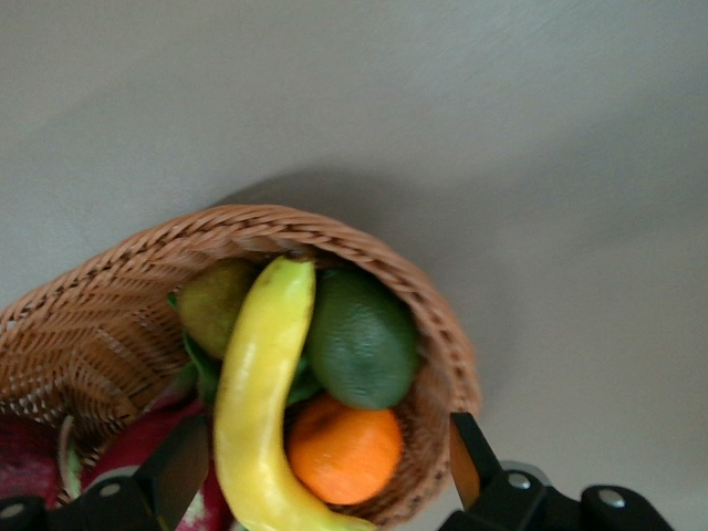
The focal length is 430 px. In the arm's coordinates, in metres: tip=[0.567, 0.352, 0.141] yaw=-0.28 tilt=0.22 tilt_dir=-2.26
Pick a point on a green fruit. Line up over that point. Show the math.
Green fruit: pixel (362, 336)
Spot straight below the gripper: (345, 341)
Gap right in the image ≈ 0.009 m
Gap up in the image ≈ 0.002 m
Image right, in the arm's axes = (cos(yaw), sin(yaw)) = (cos(-0.28), sin(-0.28)) = (0.961, -0.276)
Image up, in the arm's axes = (-sin(yaw), cos(yaw)) = (0.276, 0.961)
Move = gap right × image right + gap up × image up = 0.009 × (0.961, -0.276) + 0.002 × (0.276, 0.961) = (0.009, -0.001) m
New position = tip + move = (0.567, 0.352) + (0.009, -0.001) = (0.576, 0.351) m
Length of the move = √(0.009² + (-0.001)²) = 0.009 m
Lined up to begin with (within 0.02 m)? 0.009 < 0.02, so yes
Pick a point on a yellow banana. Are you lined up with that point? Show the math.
Yellow banana: pixel (267, 498)
Spot straight below the gripper: (345, 341)
Gap right in the image ≈ -0.042 m
Gap up in the image ≈ -0.084 m
Image right, in the arm's axes = (cos(yaw), sin(yaw)) = (cos(-0.28), sin(-0.28)) = (0.961, -0.276)
Image up, in the arm's axes = (-sin(yaw), cos(yaw)) = (0.276, 0.961)
Move = gap right × image right + gap up × image up = -0.042 × (0.961, -0.276) + (-0.084) × (0.276, 0.961) = (-0.064, -0.069) m
New position = tip + move = (0.567, 0.352) + (-0.064, -0.069) = (0.503, 0.283) m
Length of the move = √((-0.064)² + (-0.069)²) = 0.094 m
Lined up (within 0.02 m)? 0.094 ≥ 0.02, so no
